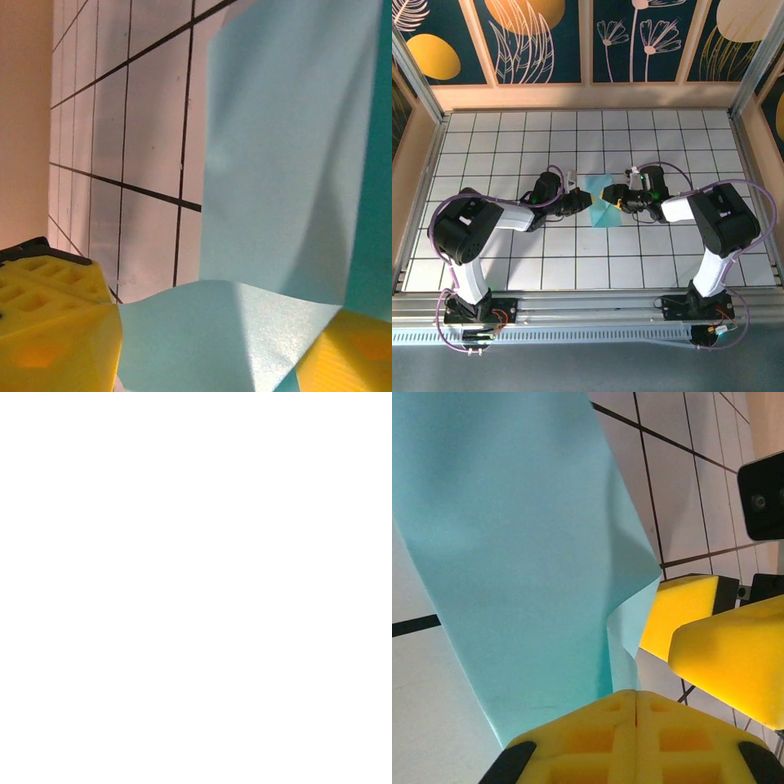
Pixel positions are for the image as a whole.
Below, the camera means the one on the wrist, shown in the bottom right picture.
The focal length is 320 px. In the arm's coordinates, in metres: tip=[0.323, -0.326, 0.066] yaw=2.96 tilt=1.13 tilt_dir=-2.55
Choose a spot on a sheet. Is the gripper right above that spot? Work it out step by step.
Sheet: at (514, 539)
Going straight down, the gripper lands at: (511, 696)
Error right in the picture: about -0.005 m
Error up in the picture: about 0.062 m
Picture right, in the arm's axes = (cos(yaw), sin(yaw)) = (cos(2.96), sin(2.96)) = (-0.984, 0.181)
Picture up, in the arm's axes = (-sin(yaw), cos(yaw)) = (-0.181, -0.984)
Move = error right * picture right + error up * picture up = -0.005 * (-0.984, 0.181) + 0.062 * (-0.181, -0.984) = (-0.006, -0.062) m
New position = tip + move = (0.323, -0.326) + (-0.006, -0.062) = (0.317, -0.388) m
Length of the move = sqrt((-0.006)^2 + (-0.062)^2) = 0.062 m
Lined up (within 0.02 m)? 0.062 >= 0.02, so no
